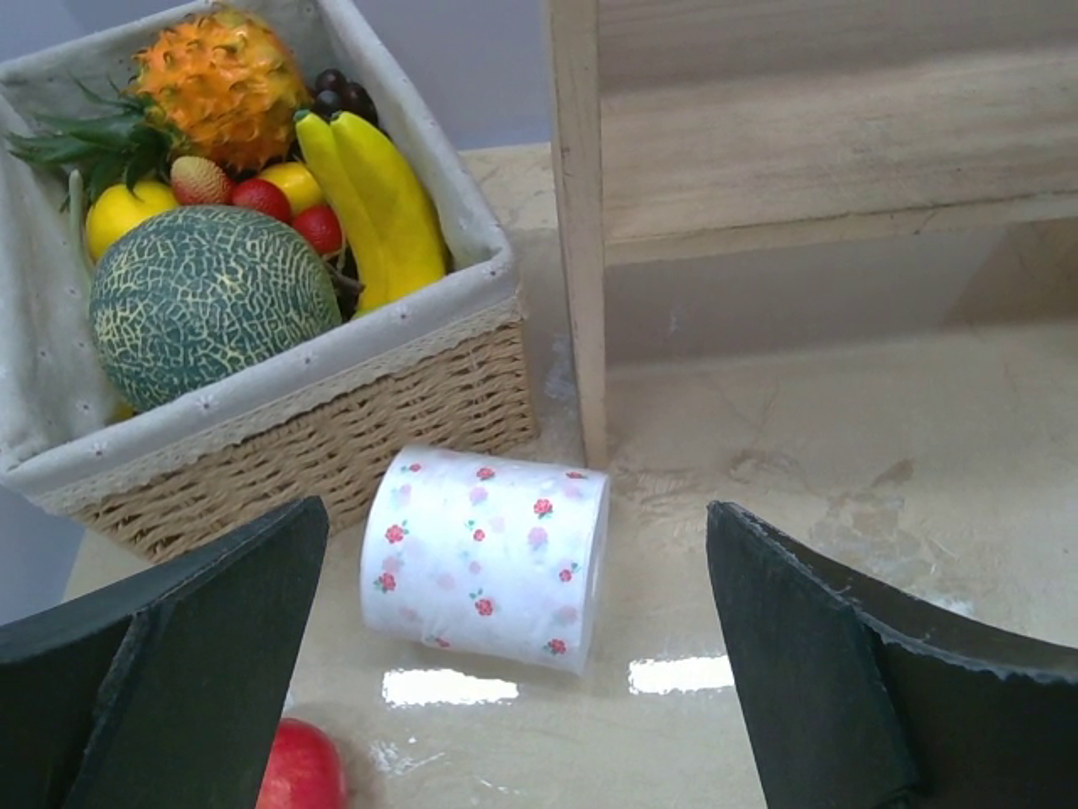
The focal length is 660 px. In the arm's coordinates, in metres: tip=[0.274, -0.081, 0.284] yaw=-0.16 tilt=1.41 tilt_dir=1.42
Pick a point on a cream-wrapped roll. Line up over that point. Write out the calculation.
Cream-wrapped roll: at (480, 563)
Where the gripper would land: (576, 706)
Error right in the picture ≈ -0.040 m
Error up in the picture ≈ 0.051 m
Picture right, in the arm's axes = (cos(yaw), sin(yaw)) = (cos(-0.16), sin(-0.16)) = (0.987, -0.159)
Picture up, in the arm's axes = (-sin(yaw), cos(yaw)) = (0.159, 0.987)
Move = error right × picture right + error up × picture up = -0.040 × (0.987, -0.159) + 0.051 × (0.159, 0.987) = (-0.031, 0.057) m
New position = tip + move = (0.274, -0.081) + (-0.031, 0.057) = (0.243, -0.024) m
Distance to move = √((-0.031)² + 0.057²) = 0.065 m
Lined up already (within 0.02 m)? 0.065 ≥ 0.02, so no
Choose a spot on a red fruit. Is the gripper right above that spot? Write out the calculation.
Red fruit: at (256, 194)
Where the gripper would land: (576, 706)
Error right in the picture ≈ -0.199 m
Error up in the picture ≈ 0.301 m
Picture right, in the arm's axes = (cos(yaw), sin(yaw)) = (cos(-0.16), sin(-0.16)) = (0.987, -0.159)
Picture up, in the arm's axes = (-sin(yaw), cos(yaw)) = (0.159, 0.987)
Move = error right × picture right + error up × picture up = -0.199 × (0.987, -0.159) + 0.301 × (0.159, 0.987) = (-0.149, 0.329) m
New position = tip + move = (0.274, -0.081) + (-0.149, 0.329) = (0.125, 0.248) m
Distance to move = √((-0.149)² + 0.329²) = 0.361 m
Lined up (within 0.02 m)? 0.361 ≥ 0.02, so no
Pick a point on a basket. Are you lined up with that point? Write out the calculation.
Basket: at (428, 369)
Where the gripper would land: (576, 706)
Error right in the picture ≈ -0.069 m
Error up in the picture ≈ 0.153 m
Picture right, in the arm's axes = (cos(yaw), sin(yaw)) = (cos(-0.16), sin(-0.16)) = (0.987, -0.159)
Picture up, in the arm's axes = (-sin(yaw), cos(yaw)) = (0.159, 0.987)
Move = error right × picture right + error up × picture up = -0.069 × (0.987, -0.159) + 0.153 × (0.159, 0.987) = (-0.044, 0.162) m
New position = tip + move = (0.274, -0.081) + (-0.044, 0.162) = (0.230, 0.081) m
Distance to move = √((-0.044)² + 0.162²) = 0.168 m
Lined up (within 0.02 m)? 0.168 ≥ 0.02, so no
